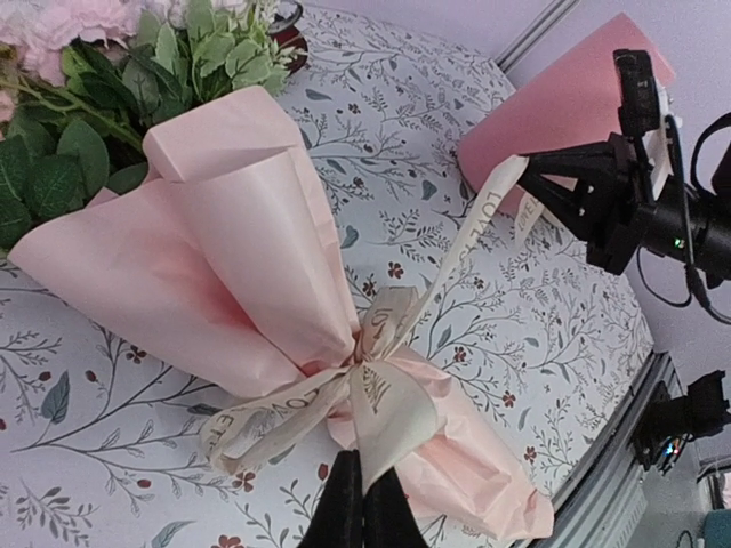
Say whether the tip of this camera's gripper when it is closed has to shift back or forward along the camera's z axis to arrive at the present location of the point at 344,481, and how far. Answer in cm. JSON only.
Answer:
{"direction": "back", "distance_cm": 1.8}

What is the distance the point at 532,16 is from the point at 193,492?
37.38 inches

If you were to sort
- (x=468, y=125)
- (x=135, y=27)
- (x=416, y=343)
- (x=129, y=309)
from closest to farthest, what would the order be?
1. (x=129, y=309)
2. (x=135, y=27)
3. (x=416, y=343)
4. (x=468, y=125)

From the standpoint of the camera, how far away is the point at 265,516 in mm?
205

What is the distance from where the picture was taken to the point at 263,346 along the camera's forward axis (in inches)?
7.15

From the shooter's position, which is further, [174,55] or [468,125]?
[468,125]

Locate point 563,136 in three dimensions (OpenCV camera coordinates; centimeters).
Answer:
(21.0, -13.8, 35.3)

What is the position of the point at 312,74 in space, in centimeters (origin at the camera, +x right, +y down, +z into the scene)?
(-5.7, -22.4, 41.0)

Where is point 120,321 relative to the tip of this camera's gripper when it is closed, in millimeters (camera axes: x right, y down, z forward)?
(-122, -25, 75)

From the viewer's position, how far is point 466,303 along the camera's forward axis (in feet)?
1.212

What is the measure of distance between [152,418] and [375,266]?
0.212 meters

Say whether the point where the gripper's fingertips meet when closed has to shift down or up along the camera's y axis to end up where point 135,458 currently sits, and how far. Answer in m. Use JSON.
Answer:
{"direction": "down", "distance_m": 0.060}

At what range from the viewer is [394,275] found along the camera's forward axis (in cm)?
33.9

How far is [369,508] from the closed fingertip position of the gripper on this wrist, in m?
0.028

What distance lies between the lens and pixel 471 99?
1.910 feet

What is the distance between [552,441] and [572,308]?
194 millimetres

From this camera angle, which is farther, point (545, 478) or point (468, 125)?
point (468, 125)

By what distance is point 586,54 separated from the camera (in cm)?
30.4

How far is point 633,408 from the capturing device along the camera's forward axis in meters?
0.467

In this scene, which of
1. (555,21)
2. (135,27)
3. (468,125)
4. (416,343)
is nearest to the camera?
(135,27)

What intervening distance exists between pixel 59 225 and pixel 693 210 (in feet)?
1.258

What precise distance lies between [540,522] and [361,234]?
0.286 meters

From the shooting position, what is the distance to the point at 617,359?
0.487m

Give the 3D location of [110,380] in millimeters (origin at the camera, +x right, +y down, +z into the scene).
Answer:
(-152, 68, 195)

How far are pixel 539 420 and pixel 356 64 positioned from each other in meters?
0.478

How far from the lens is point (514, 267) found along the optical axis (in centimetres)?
43.5

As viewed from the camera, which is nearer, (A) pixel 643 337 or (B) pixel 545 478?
(B) pixel 545 478
